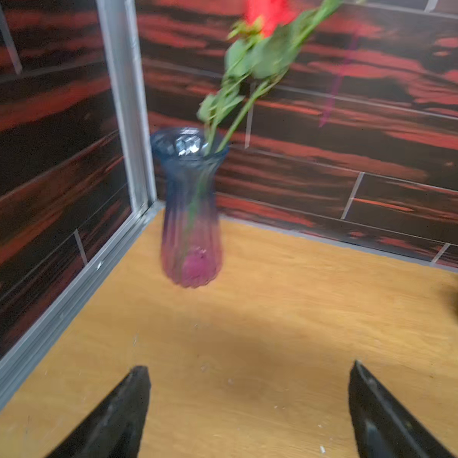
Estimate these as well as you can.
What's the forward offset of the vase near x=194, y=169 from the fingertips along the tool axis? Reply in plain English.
To be level with the vase near x=194, y=169, the gripper must still advance 25.3 centimetres.
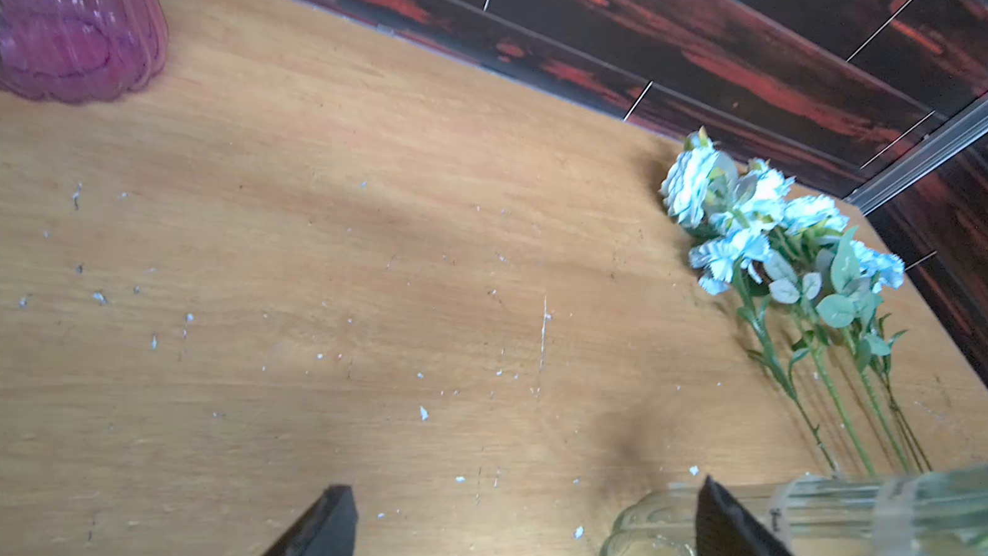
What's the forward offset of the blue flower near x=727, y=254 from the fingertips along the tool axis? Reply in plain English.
To be level with the blue flower near x=727, y=254, the gripper must still advance 28.2 centimetres.
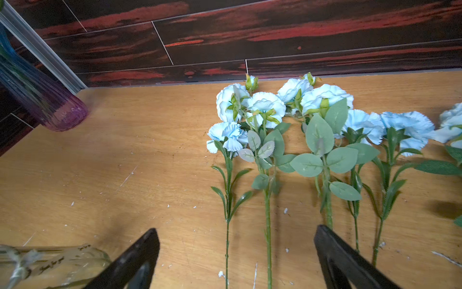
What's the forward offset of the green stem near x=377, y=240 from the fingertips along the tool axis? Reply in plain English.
To be level with the green stem near x=377, y=240, the gripper must still advance 6.1 centimetres.
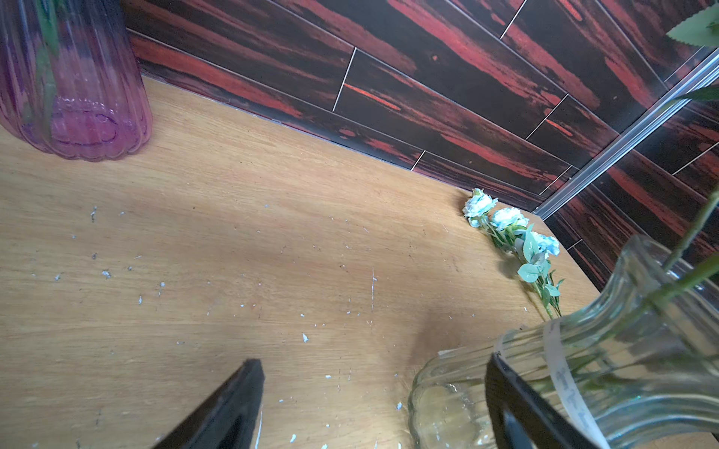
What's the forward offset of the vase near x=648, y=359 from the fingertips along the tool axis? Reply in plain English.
To be level with the vase near x=648, y=359, the gripper must still advance 1.6 centimetres.
